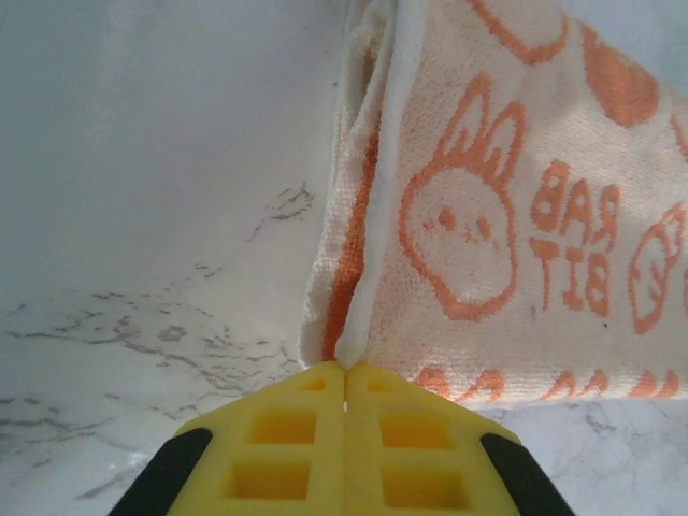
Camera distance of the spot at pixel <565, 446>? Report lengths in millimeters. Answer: 189
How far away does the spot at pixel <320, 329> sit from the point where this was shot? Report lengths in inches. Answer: 4.3
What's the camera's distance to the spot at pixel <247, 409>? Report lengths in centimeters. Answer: 7.2
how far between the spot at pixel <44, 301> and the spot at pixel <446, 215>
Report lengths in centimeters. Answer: 10.1
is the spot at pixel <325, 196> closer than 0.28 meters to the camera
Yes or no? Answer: yes
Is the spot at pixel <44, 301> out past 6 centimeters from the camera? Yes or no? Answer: yes
